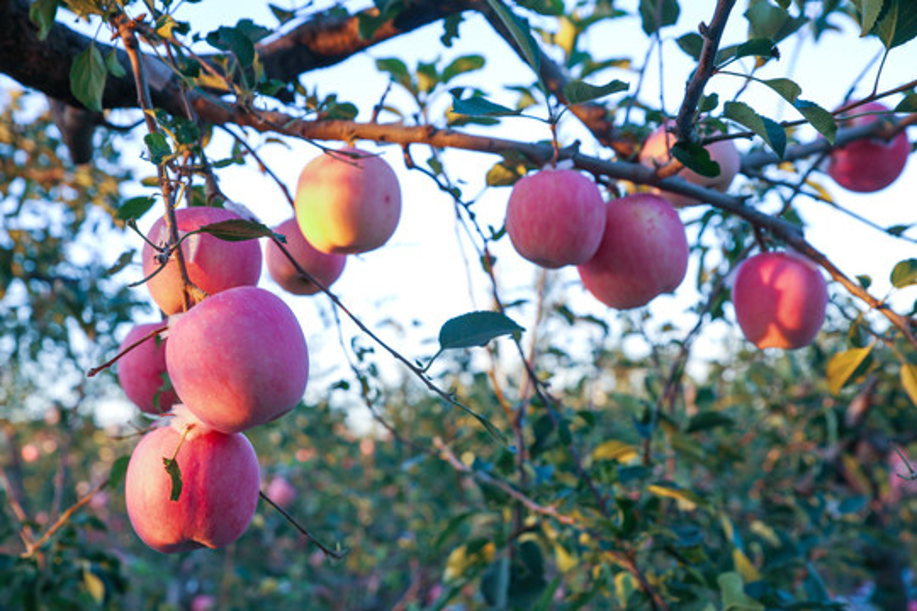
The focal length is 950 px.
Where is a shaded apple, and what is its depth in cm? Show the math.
Location: (201, 487)
Endpoints: (128, 515), (257, 457)
Span in pixels = √((257 − 128)² + (515 − 457)²) = 141 px
True span ≈ 8.7 cm
Depth = focal length × true span ÷ span in pixels = 950 × 8.7 ÷ 141 = 58.6 cm
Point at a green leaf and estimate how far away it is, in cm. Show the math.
Location: (476, 330)
Endpoints: (440, 336), (520, 326)
Span in pixels = √((520 − 440)² + (336 − 326)²) = 81 px
True span ≈ 5.1 cm
Depth = focal length × true span ÷ span in pixels = 950 × 5.1 ÷ 81 = 59.8 cm
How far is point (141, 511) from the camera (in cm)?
57.9
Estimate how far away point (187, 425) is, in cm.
58.6
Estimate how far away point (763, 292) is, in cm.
81.7
